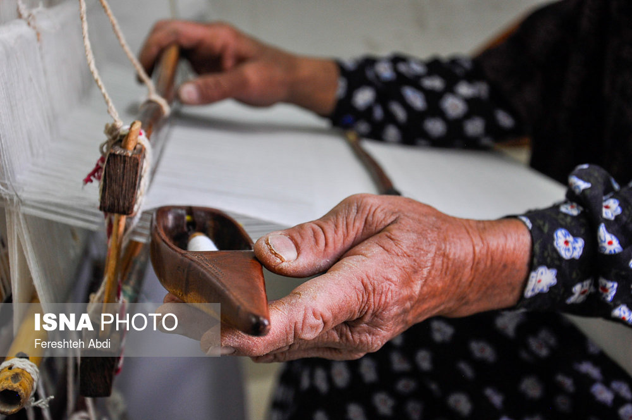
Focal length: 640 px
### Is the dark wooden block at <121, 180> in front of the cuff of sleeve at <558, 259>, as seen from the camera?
yes

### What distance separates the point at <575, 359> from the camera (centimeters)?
~54.3 cm

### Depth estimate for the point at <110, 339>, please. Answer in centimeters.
~40.9 cm

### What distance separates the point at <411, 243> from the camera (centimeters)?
~39.9 cm

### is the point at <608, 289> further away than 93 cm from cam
no

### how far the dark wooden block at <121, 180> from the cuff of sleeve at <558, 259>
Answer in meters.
~0.296 m

